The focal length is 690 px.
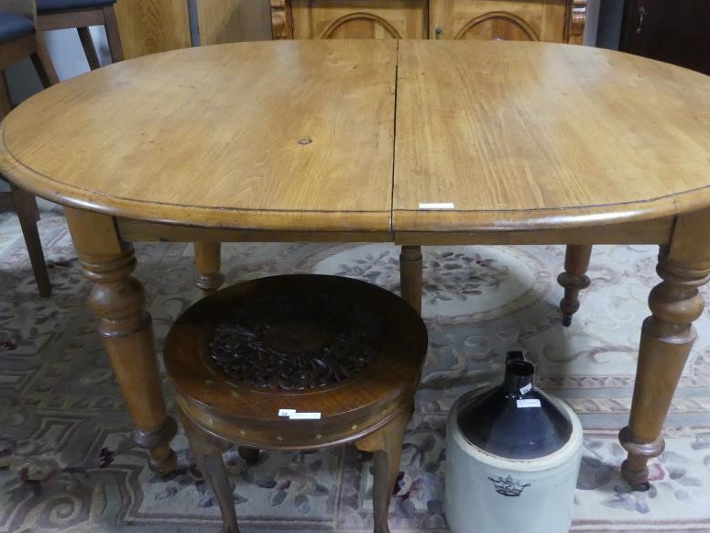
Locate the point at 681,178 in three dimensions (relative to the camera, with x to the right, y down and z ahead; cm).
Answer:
(45, -12, 95)

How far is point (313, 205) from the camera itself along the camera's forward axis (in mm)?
903

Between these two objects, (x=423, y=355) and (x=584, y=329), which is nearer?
(x=423, y=355)

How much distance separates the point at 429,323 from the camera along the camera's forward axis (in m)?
1.92

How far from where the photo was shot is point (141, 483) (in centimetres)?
142

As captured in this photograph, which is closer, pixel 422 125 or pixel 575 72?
pixel 422 125

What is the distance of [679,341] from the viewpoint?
114cm

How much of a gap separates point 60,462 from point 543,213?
45.4 inches

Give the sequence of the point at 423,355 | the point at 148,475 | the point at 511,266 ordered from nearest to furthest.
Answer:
the point at 423,355 → the point at 148,475 → the point at 511,266

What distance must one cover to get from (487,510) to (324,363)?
14.6 inches

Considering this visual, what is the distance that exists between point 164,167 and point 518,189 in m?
0.51

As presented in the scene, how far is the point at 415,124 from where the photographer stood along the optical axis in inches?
47.3

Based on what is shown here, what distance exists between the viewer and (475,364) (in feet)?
5.71

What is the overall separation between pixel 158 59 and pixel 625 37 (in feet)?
6.07

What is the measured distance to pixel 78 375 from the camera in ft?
5.76

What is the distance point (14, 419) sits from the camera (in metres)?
1.61

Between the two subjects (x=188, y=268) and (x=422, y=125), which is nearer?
(x=422, y=125)

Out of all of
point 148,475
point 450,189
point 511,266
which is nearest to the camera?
point 450,189

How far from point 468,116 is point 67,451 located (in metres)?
1.09

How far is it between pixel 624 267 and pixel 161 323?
55.8 inches

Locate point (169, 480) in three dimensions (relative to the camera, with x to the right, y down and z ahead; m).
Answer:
(-0.37, 0.43, 1.42)

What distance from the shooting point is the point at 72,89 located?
1451mm

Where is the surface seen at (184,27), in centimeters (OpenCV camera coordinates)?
(-75, -105, 310)
